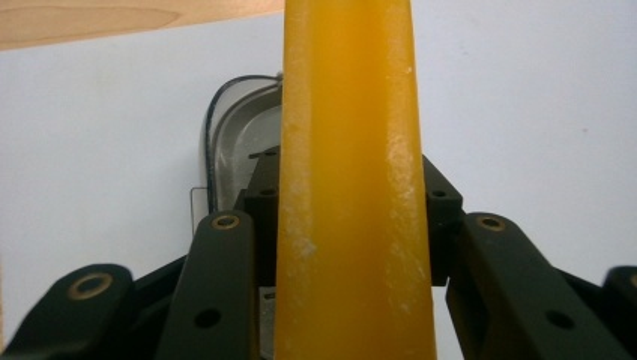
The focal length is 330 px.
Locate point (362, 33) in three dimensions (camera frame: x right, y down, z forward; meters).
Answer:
(0.011, -0.037, 0.082)

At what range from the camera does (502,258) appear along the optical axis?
6.5 cm

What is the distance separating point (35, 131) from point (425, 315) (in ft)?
0.664

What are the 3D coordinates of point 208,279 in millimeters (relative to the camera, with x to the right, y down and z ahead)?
(-21, 19, 60)

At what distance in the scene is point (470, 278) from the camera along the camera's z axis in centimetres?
7.4

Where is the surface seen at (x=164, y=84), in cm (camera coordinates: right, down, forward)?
(-8.8, -5.5, 18.5)

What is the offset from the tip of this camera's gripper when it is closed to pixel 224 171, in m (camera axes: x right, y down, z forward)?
(-0.047, 0.001, 0.040)

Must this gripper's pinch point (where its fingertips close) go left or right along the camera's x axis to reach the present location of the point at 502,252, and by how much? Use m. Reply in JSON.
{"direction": "right", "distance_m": 0.034}

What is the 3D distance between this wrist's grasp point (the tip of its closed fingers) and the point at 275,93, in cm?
6.2

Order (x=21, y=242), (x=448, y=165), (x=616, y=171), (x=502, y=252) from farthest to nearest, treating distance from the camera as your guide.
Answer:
(x=616, y=171), (x=448, y=165), (x=21, y=242), (x=502, y=252)

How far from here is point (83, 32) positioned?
8.07 inches

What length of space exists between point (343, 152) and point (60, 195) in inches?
6.28

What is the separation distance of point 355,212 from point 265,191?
27 mm

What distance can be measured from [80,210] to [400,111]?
6.46 inches

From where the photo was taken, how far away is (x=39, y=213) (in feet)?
0.517

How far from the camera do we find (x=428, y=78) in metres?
0.216

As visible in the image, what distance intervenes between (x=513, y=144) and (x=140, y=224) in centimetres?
23.0

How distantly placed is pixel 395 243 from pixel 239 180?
0.097m

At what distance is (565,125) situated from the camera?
0.227 meters

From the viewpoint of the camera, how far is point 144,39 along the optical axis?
0.190 meters

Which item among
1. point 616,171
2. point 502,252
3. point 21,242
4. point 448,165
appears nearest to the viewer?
point 502,252

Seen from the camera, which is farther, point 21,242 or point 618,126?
point 618,126

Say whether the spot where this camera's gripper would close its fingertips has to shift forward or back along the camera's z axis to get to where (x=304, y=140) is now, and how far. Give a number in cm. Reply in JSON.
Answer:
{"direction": "back", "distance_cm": 3.1}

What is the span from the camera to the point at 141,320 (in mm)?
63

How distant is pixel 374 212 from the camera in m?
0.073

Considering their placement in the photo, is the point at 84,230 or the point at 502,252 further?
the point at 84,230
